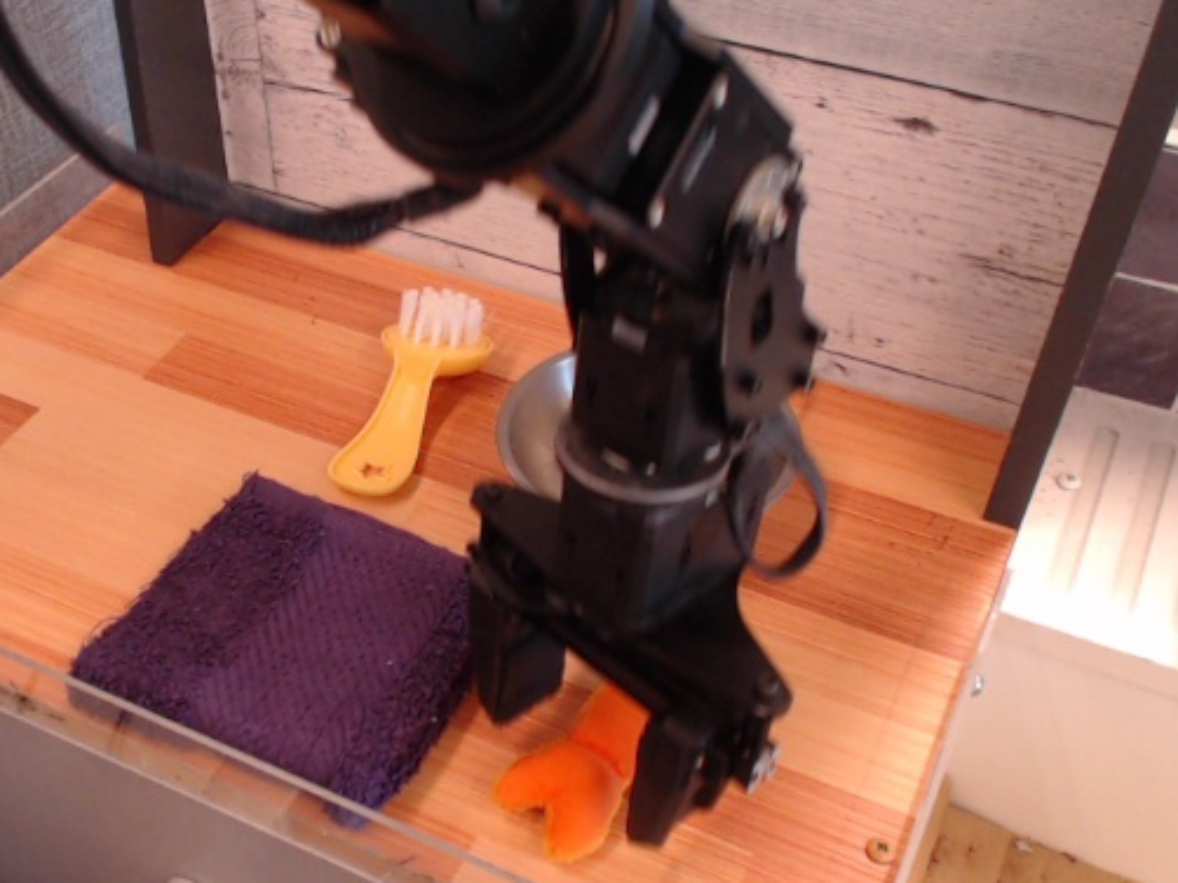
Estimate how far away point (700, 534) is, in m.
0.34
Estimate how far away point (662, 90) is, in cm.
24.0
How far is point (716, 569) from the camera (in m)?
0.35
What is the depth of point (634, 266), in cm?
32.3
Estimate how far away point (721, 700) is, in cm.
33.8
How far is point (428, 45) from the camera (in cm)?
18.6
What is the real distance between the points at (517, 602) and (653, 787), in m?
0.06
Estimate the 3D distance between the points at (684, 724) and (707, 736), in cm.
0.6
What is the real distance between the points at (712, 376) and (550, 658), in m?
0.13
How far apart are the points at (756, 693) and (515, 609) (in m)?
0.07
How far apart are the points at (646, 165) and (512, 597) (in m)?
0.15
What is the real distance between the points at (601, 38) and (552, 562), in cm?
17.5
